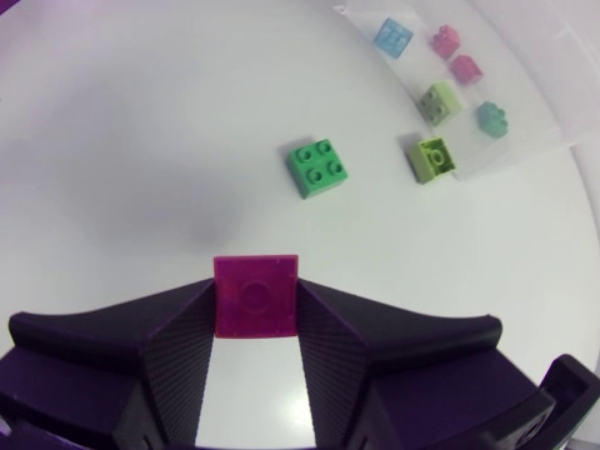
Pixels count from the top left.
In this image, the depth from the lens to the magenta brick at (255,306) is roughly 10 cm.
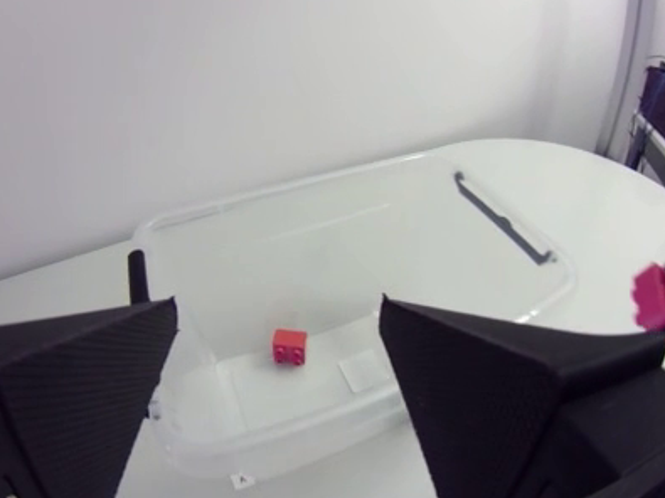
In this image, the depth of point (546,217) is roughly 57 cm.
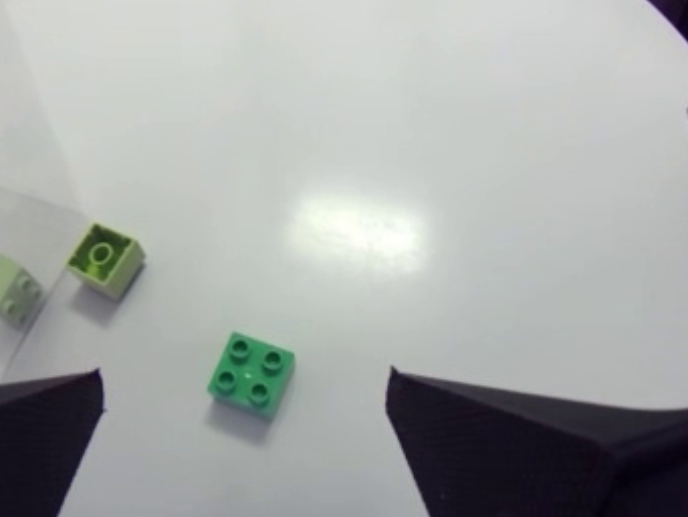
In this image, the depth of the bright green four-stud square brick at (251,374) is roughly 20 cm.
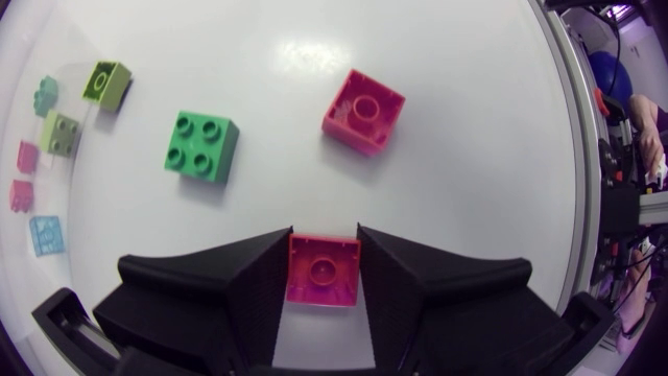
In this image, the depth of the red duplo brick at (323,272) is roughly 10 cm.
